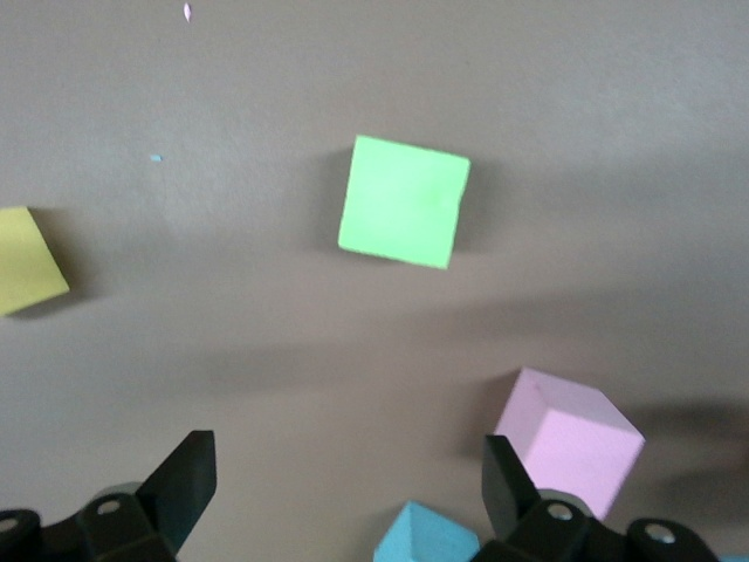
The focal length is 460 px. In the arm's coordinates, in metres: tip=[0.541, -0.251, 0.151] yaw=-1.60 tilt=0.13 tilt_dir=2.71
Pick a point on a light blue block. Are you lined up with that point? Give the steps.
Light blue block: pixel (423, 535)
Where the gripper would land: (374, 328)
Gap right in the picture ≈ 0.033 m
Gap up in the picture ≈ -0.148 m
Picture right, in the arm's axes = (cos(yaw), sin(yaw)) = (cos(-1.60), sin(-1.60)) = (-0.029, -1.000)
Picture up, in the arm's axes = (-sin(yaw), cos(yaw)) = (1.000, -0.029)
Move = gap right * picture right + gap up * picture up = 0.033 * (-0.029, -1.000) + (-0.148) * (1.000, -0.029) = (-0.149, -0.029) m
Target = tip + move = (0.541, -0.251) + (-0.149, -0.029) = (0.392, -0.280) m
Length of the move = sqrt((-0.149)^2 + (-0.029)^2) = 0.152 m
Lined up (within 0.02 m)? 0.152 >= 0.02, so no
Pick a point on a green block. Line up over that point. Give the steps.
Green block: pixel (404, 193)
Where the gripper would land: (374, 328)
Gap right in the picture ≈ 0.020 m
Gap up in the picture ≈ 0.094 m
Picture right, in the arm's axes = (cos(yaw), sin(yaw)) = (cos(-1.60), sin(-1.60)) = (-0.029, -1.000)
Picture up, in the arm's axes = (-sin(yaw), cos(yaw)) = (1.000, -0.029)
Move = gap right * picture right + gap up * picture up = 0.020 * (-0.029, -1.000) + 0.094 * (1.000, -0.029) = (0.093, -0.023) m
Target = tip + move = (0.541, -0.251) + (0.093, -0.023) = (0.634, -0.274) m
Length of the move = sqrt(0.093^2 + (-0.023)^2) = 0.096 m
Lined up already (within 0.02 m)? 0.096 >= 0.02, so no
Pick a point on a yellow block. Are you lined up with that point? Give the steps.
Yellow block: pixel (32, 280)
Where the gripper would land: (374, 328)
Gap right in the picture ≈ -0.225 m
Gap up in the picture ≈ 0.041 m
Picture right, in the arm's axes = (cos(yaw), sin(yaw)) = (cos(-1.60), sin(-1.60)) = (-0.029, -1.000)
Picture up, in the arm's axes = (-sin(yaw), cos(yaw)) = (1.000, -0.029)
Move = gap right * picture right + gap up * picture up = -0.225 * (-0.029, -1.000) + 0.041 * (1.000, -0.029) = (0.048, 0.224) m
Target = tip + move = (0.541, -0.251) + (0.048, 0.224) = (0.589, -0.027) m
Length of the move = sqrt(0.048^2 + 0.224^2) = 0.229 m
Lined up (within 0.02 m)? 0.229 >= 0.02, so no
